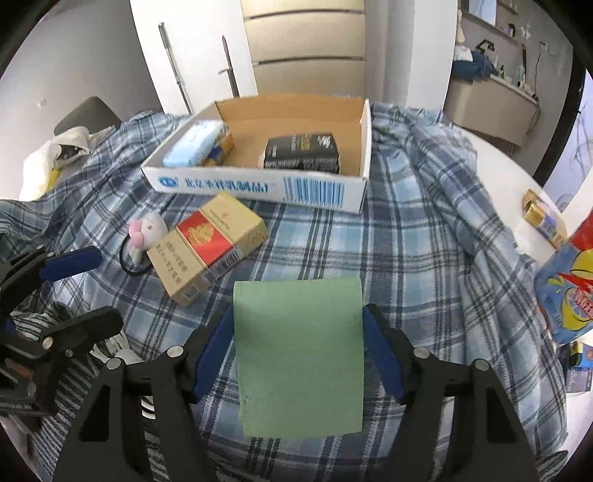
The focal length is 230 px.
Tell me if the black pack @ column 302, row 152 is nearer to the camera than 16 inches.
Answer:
Yes
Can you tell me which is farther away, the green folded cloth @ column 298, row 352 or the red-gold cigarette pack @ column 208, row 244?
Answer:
The red-gold cigarette pack
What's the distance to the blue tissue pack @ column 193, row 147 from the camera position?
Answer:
7.9 inches
